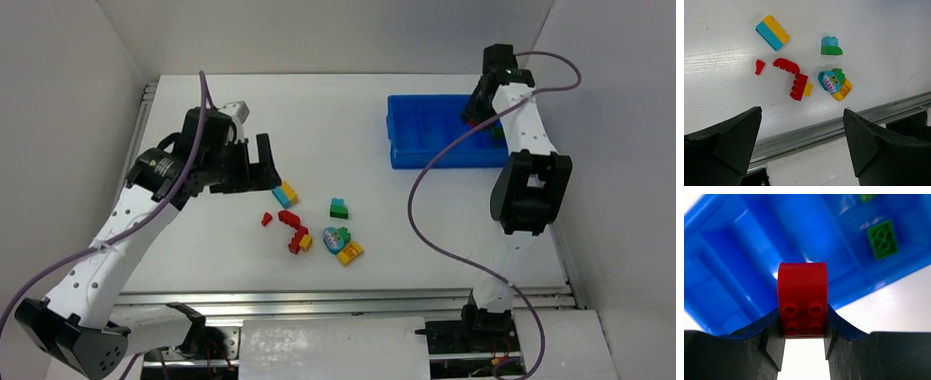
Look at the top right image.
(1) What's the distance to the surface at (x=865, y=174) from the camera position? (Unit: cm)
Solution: about 9.3 cm
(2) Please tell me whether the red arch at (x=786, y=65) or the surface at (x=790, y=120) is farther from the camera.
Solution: the surface at (x=790, y=120)
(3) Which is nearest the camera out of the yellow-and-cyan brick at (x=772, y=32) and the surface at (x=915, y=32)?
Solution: the yellow-and-cyan brick at (x=772, y=32)
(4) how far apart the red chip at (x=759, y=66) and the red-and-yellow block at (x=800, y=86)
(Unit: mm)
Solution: about 102 mm
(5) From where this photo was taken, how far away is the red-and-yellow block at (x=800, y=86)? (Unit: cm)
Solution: about 36.4 cm
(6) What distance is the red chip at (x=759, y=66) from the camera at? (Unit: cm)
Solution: about 34.1 cm
